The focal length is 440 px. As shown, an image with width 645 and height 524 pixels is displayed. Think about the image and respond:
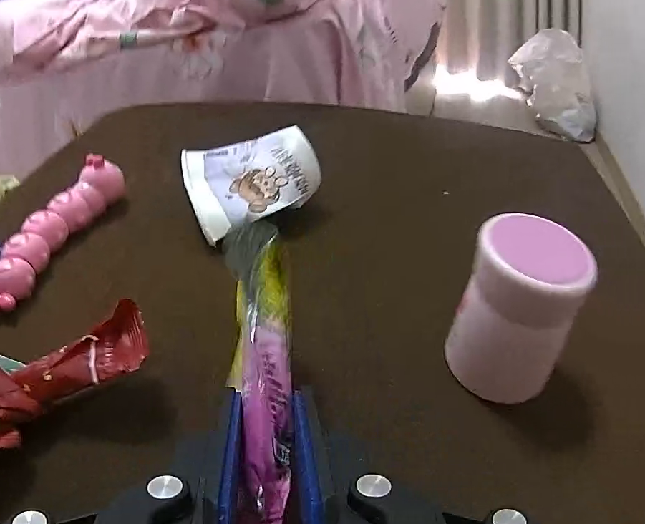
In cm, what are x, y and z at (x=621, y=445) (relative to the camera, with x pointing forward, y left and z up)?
(15.2, -13.7, -7.7)

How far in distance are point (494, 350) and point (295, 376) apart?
8.5 centimetres

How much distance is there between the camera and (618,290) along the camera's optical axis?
0.232 m

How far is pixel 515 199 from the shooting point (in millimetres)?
314

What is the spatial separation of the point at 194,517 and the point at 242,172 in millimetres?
239

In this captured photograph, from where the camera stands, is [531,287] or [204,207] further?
[204,207]

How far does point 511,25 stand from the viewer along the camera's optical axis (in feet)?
5.917

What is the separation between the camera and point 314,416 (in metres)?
0.103

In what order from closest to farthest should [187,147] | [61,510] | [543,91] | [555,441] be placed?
[61,510]
[555,441]
[187,147]
[543,91]

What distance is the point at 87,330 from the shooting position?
0.678 feet

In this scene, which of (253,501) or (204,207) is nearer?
(253,501)

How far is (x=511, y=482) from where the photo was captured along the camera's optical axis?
0.477 ft

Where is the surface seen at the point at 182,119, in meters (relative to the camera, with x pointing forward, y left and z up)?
(0.440, 0.145, 0.155)

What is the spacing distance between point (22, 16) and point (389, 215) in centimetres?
73.1

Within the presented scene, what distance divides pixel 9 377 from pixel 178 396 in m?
0.077

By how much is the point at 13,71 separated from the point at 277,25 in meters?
0.530

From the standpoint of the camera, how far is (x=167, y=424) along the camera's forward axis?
0.547 feet

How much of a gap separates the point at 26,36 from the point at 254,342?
2.449ft

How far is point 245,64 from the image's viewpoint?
0.529 metres

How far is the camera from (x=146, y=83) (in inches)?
23.10

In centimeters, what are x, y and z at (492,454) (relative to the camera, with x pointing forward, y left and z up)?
(15.6, -7.0, -7.5)

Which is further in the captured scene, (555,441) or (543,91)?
(543,91)

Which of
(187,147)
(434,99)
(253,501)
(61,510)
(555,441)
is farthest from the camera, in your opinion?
(434,99)
